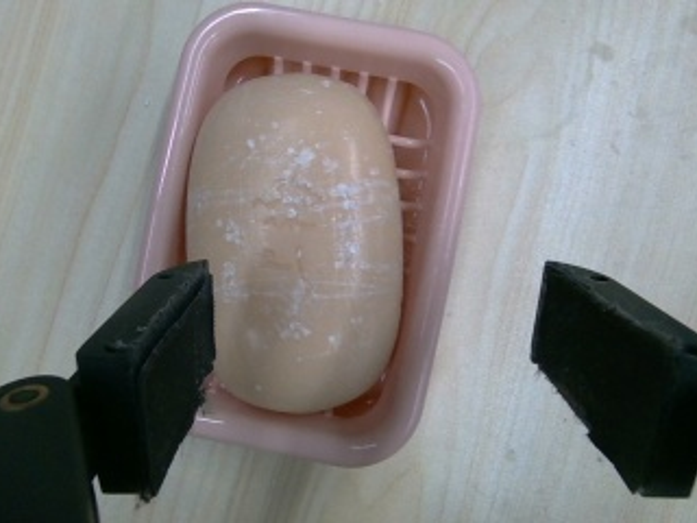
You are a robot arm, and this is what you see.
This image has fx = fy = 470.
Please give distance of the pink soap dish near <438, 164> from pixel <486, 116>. 43 millimeters
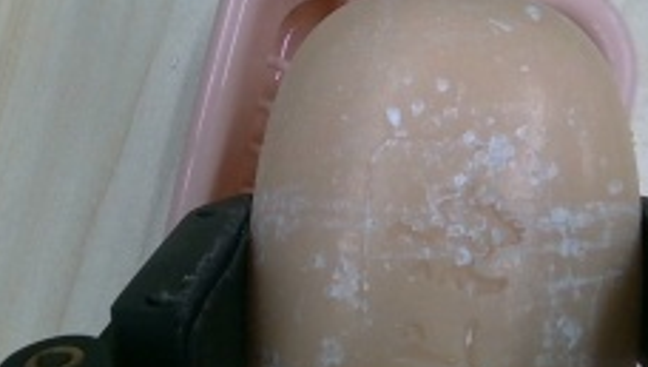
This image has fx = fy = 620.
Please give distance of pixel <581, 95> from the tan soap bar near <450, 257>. 28 millimeters
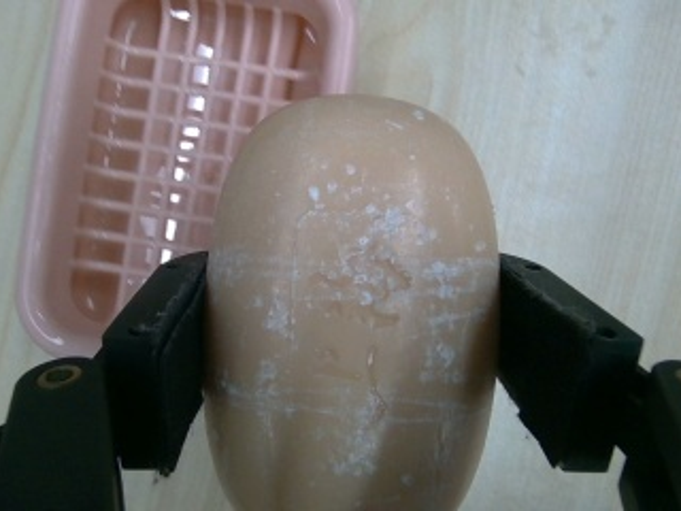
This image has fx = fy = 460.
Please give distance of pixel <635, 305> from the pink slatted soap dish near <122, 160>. 178 millimeters
